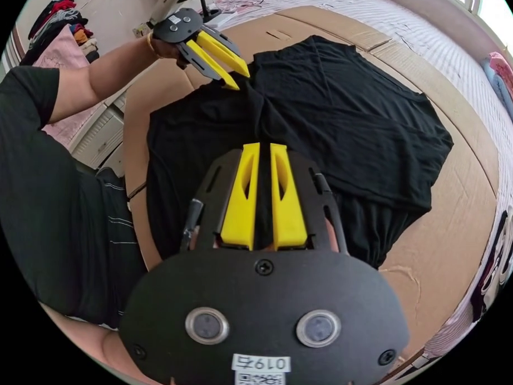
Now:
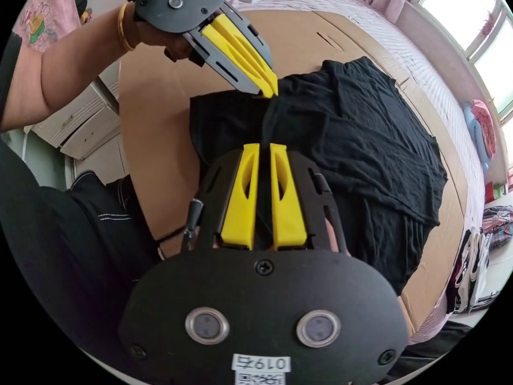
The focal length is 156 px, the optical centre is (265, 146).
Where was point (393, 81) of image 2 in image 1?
[353, 47]
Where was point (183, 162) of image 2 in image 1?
[144, 151]
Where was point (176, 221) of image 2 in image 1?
[136, 186]
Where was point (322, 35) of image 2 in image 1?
[270, 32]
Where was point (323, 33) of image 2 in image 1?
[273, 30]
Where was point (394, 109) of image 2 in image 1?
[343, 74]
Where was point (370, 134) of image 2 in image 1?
[284, 105]
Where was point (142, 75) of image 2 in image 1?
[134, 105]
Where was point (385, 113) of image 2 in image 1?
[320, 81]
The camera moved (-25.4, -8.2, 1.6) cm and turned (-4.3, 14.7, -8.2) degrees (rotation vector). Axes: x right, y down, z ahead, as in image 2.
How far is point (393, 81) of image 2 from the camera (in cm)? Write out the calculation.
Same point in image 1: (353, 47)
Lens distortion: too large to triangulate
Depth by eye ≈ 44.1 cm
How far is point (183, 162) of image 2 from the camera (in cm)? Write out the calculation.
Same point in image 1: (144, 151)
Lens distortion: too large to triangulate
Depth by eye ≈ 22.4 cm
